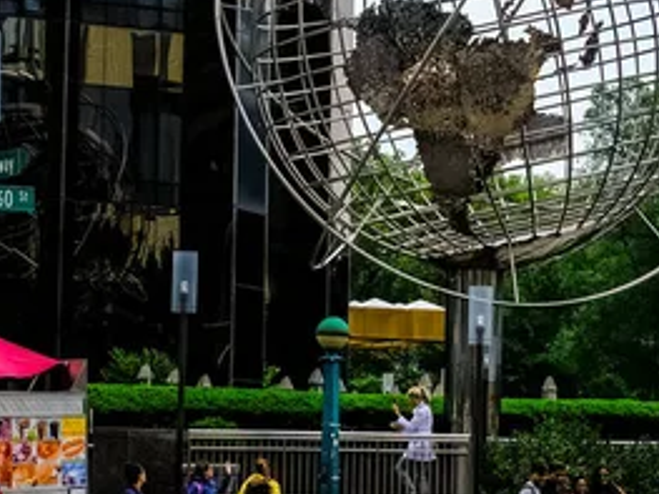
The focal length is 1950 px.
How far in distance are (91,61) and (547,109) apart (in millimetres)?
19344

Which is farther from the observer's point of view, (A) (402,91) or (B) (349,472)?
(B) (349,472)

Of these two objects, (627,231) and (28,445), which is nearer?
(28,445)

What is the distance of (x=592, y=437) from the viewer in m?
27.6

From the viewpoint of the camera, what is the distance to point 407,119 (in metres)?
22.0

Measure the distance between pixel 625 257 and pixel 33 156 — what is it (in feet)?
82.1

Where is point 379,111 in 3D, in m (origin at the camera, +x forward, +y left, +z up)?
(22.45, -0.58, 1.56)

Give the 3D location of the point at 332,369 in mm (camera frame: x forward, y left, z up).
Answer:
(23460, -31, -1476)

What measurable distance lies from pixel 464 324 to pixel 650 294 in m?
33.7

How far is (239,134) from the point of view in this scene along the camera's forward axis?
133 feet

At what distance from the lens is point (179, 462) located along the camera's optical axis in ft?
82.7

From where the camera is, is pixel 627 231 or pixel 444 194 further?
pixel 627 231

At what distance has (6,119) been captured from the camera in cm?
3948

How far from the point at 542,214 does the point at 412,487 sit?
4460 mm

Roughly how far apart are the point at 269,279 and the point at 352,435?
1597cm

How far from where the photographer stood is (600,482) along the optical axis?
22.4 m

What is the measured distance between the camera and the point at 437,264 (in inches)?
1011

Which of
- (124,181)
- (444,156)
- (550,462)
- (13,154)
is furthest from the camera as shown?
(124,181)

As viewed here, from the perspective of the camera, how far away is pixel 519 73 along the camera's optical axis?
21848 mm

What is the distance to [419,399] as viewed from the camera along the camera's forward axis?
28.7m

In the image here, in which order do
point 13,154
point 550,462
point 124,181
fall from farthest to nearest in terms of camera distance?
point 124,181
point 550,462
point 13,154

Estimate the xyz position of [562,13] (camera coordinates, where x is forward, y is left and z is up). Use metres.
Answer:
(21.96, -2.64, 2.64)

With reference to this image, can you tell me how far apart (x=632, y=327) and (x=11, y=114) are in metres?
25.6
